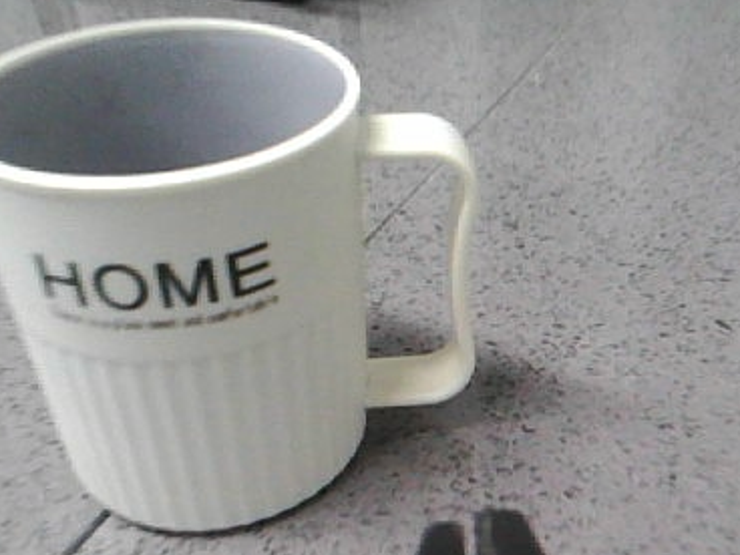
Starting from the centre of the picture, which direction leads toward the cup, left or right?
left
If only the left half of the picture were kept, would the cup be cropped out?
no
